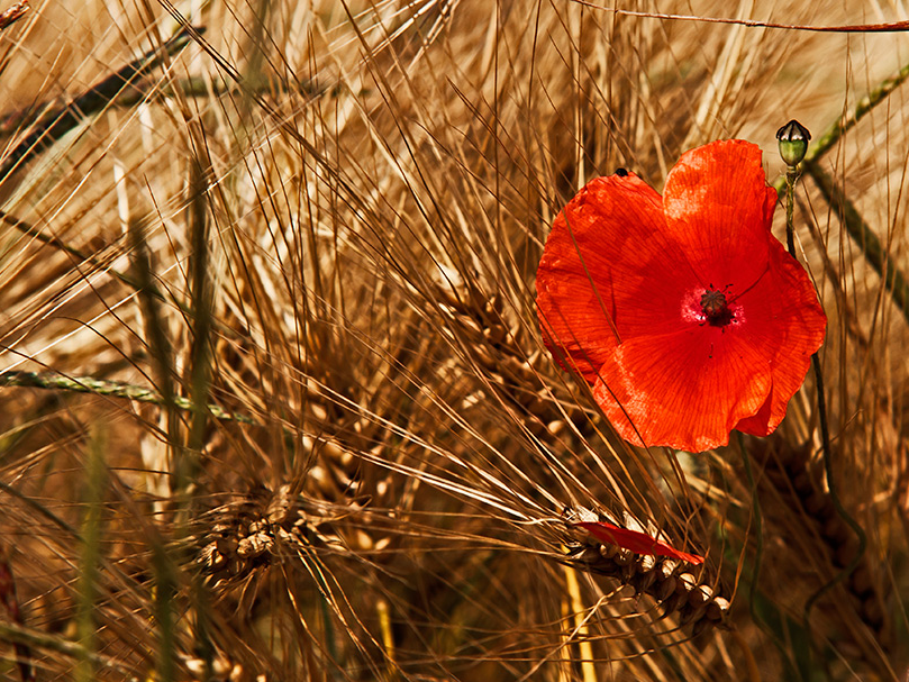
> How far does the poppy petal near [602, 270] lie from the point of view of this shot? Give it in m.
Looks like 0.271 m.
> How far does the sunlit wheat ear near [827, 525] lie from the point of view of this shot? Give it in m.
Looks like 0.333 m.
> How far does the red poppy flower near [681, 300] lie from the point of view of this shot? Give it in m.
Looks like 0.275 m.
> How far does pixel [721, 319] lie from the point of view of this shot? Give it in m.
Looks like 0.268 m.
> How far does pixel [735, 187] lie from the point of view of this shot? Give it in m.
Looks like 0.259 m.
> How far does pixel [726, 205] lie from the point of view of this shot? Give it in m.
Looks like 0.261 m.
